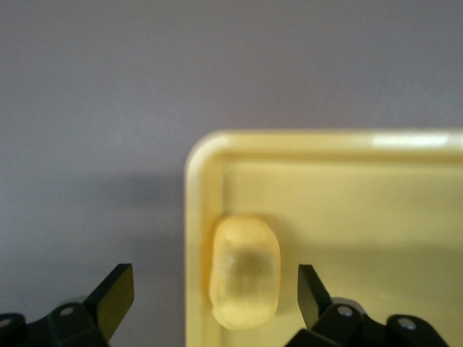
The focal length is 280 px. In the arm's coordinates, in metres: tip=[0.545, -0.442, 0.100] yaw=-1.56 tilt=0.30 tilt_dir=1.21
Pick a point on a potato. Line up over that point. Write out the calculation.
Potato: pixel (244, 280)
Going straight down, the gripper lands at: (244, 253)
Gap right in the picture ≈ -0.001 m
Gap up in the picture ≈ -0.023 m
Picture right, in the arm's axes = (cos(yaw), sin(yaw)) = (cos(-1.56), sin(-1.56)) = (0.011, -1.000)
Picture up, in the arm's axes = (-sin(yaw), cos(yaw)) = (1.000, 0.011)
Move = gap right * picture right + gap up * picture up = -0.001 * (0.011, -1.000) + (-0.023) * (1.000, 0.011) = (-0.023, 0.001) m
New position = tip + move = (0.545, -0.442) + (-0.023, 0.001) = (0.522, -0.441) m
Distance to move = sqrt((-0.023)^2 + 0.001^2) = 0.023 m
Lined up to begin with (within 0.02 m)? 0.023 >= 0.02, so no
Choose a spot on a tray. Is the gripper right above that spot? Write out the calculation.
Tray: pixel (303, 144)
Going straight down, the gripper lands at: (244, 253)
Gap right in the picture ≈ 0.049 m
Gap up in the picture ≈ 0.088 m
Picture right, in the arm's axes = (cos(yaw), sin(yaw)) = (cos(-1.56), sin(-1.56)) = (0.011, -1.000)
Picture up, in the arm's axes = (-sin(yaw), cos(yaw)) = (1.000, 0.011)
Move = gap right * picture right + gap up * picture up = 0.049 * (0.011, -1.000) + 0.088 * (1.000, 0.011) = (0.089, -0.048) m
New position = tip + move = (0.545, -0.442) + (0.089, -0.048) = (0.634, -0.490) m
Distance to move = sqrt(0.089^2 + (-0.048)^2) = 0.101 m
Lined up (within 0.02 m)? 0.101 >= 0.02, so no
